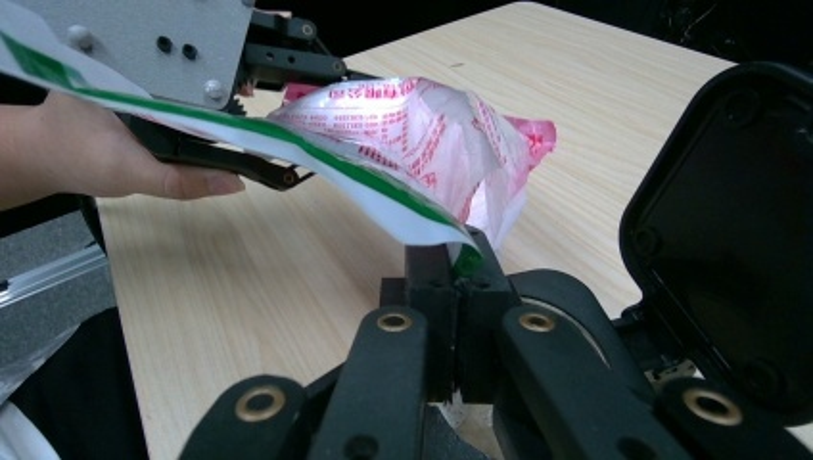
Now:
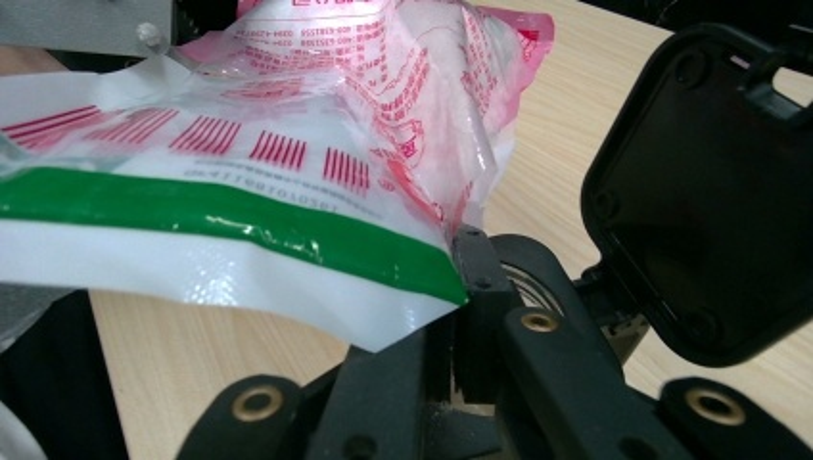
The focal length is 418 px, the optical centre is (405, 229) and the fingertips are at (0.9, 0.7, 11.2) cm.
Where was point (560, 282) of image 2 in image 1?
[598, 321]
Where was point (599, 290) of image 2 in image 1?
[640, 330]
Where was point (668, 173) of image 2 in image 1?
[717, 212]
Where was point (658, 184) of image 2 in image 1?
[706, 223]
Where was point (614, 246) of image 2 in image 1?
[657, 285]
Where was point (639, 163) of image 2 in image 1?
[684, 200]
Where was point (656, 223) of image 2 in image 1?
[704, 263]
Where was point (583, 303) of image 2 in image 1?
[624, 344]
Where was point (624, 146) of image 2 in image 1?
[668, 181]
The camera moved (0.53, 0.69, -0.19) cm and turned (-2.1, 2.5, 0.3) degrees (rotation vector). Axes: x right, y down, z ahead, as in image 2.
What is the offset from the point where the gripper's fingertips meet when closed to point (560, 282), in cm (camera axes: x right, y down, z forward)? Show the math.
In image 1: (598, 321)
Lens distortion: small
With the camera's turn undone = (598, 321) rotated by (2.1, -2.5, -0.3) degrees = (575, 303)
Shift in y = 303 - 282 = 21 px
Pixels from centre = 303 - 229 = 74 px
Depth = (focal length * move down - pixels from centre * move ahead) / shift = (418 * 0.69 - 74 * (-0.19)) / 21 = (288.42 - (-14.06)) / 21 = 302.48 / 21 = 14.4 cm
Right of the camera = (x - centre x) * depth / focal length = (560 - 405) * 14.4 / 418 = 5.3 cm
Down from the camera = (y - centre y) * depth / focal length = (282 - 229) * 14.4 / 418 = 1.8 cm
From the fingertips = (right, down, depth) - fingertips = (5.3, 1.8, 14.4) - (0.9, 0.7, 11.2) = (4.4, 1.1, 3.2) cm
Between the fingers? no
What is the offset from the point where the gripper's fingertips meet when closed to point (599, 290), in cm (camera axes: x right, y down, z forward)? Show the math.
In image 1: (640, 330)
Lens distortion: small
With the camera's turn undone = (640, 330) rotated by (2.1, -2.5, -0.3) degrees = (615, 311)
Shift in y = 311 - 290 = 21 px
Pixels from centre = 311 - 229 = 82 px
Depth = (focal length * move down - pixels from centre * move ahead) / shift = (418 * 0.69 - 82 * (-0.19)) / 21 = (288.42 - (-15.58)) / 21 = 304 / 21 = 14.5 cm
Right of the camera = (x - centre x) * depth / focal length = (599 - 405) * 14.5 / 418 = 6.7 cm
Down from the camera = (y - centre y) * depth / focal length = (290 - 229) * 14.5 / 418 = 2.1 cm
From the fingertips = (right, down, depth) - fingertips = (6.7, 2.1, 14.5) - (0.9, 0.7, 11.2) = (5.8, 1.4, 3.3) cm
Between the fingers? no
